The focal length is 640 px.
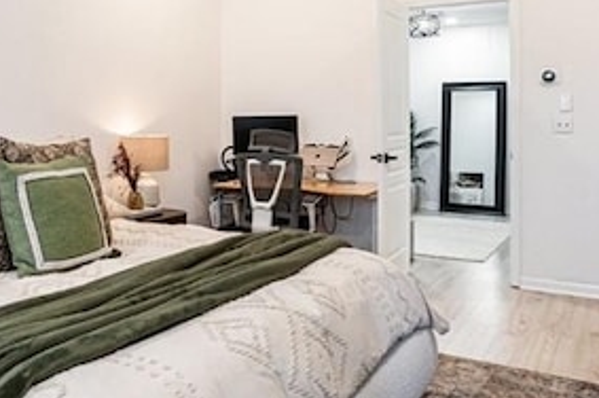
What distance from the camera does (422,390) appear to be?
9.26ft

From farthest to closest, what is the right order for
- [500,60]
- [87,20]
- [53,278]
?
[500,60]
[87,20]
[53,278]

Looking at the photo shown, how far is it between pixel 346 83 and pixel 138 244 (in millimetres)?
2946

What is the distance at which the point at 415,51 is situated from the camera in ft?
28.9

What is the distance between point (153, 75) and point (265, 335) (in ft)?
11.1

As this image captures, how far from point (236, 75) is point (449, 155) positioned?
4.02m

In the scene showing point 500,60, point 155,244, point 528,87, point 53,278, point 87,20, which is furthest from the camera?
point 500,60

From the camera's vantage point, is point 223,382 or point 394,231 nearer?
point 223,382

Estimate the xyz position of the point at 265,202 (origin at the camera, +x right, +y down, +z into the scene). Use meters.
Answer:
(-0.24, 0.01, 4.21)

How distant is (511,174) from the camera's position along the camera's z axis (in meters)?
4.92

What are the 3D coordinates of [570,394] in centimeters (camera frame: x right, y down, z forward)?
(114, 83, 314)

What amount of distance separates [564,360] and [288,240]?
67.8 inches

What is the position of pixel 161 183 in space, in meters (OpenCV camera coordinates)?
(-1.09, -0.13, 4.90)

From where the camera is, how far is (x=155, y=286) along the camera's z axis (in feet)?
6.51

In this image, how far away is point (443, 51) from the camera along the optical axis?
8645mm

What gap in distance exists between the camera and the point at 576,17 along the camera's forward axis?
4.59m

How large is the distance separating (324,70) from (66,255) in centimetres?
341

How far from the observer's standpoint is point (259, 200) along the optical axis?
422cm

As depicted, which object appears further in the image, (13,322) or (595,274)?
(595,274)

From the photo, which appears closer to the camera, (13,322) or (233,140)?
(13,322)

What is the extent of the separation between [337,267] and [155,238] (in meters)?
0.88

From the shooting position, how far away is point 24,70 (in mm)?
3562

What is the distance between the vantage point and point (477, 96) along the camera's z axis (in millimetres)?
8565
